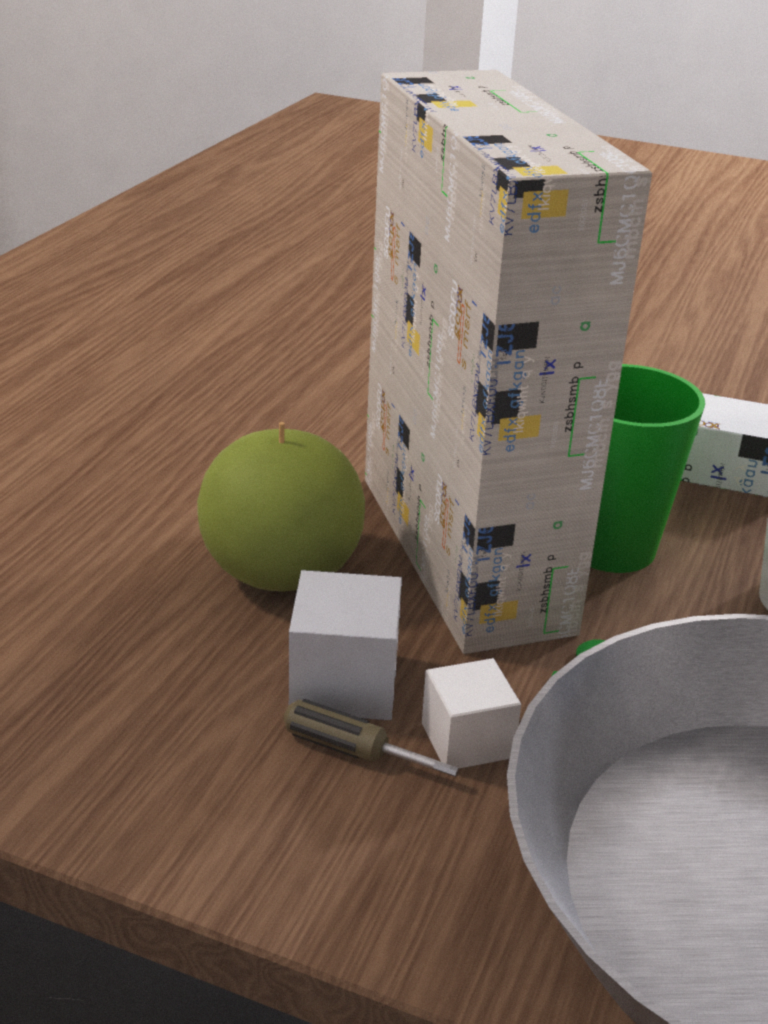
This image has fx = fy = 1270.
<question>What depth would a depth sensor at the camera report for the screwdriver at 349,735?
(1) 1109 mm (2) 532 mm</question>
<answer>2</answer>
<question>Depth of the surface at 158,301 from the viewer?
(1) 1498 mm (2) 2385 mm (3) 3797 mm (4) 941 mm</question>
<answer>4</answer>
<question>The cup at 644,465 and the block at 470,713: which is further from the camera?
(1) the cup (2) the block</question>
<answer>1</answer>
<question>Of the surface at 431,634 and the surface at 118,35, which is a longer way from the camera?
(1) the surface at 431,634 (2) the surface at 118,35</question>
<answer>2</answer>
